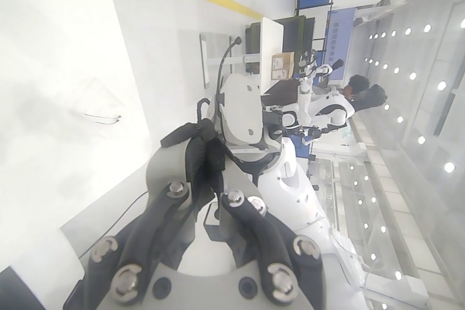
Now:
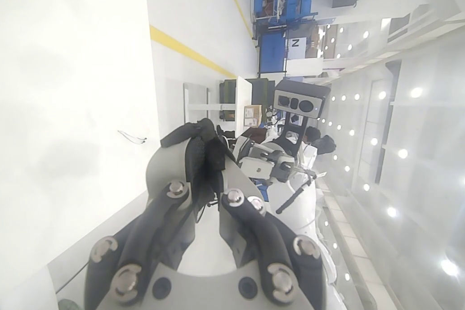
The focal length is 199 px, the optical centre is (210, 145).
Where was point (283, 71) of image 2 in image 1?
[329, 3]
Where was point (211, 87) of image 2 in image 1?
[235, 34]
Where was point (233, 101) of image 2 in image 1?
[258, 51]
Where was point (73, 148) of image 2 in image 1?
[4, 144]
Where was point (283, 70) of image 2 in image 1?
[329, 2]
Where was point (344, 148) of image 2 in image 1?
[400, 96]
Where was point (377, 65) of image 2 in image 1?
out of view
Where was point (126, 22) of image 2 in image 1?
out of view
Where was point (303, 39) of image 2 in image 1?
out of view
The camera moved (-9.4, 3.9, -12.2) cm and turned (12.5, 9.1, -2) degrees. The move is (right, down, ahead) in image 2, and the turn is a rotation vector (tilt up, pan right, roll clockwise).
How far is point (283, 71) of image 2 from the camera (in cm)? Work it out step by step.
In image 1: (329, 3)
Lens distortion: small
Without the rotation = (329, 3) rotated by (-12.5, -9.1, 2) degrees = (283, 71)
Shift in x = 283 - 283 = 0 px, too small to triangulate
Depth by eye ≈ 634.1 cm
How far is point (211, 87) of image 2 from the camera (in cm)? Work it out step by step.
In image 1: (235, 34)
Lens distortion: small
Without the rotation = (235, 34) rotated by (-12.5, -9.1, 2) degrees = (205, 86)
Shift in x = 205 - 211 = -6 px, too small to triangulate
Depth by eye ≈ 294.5 cm
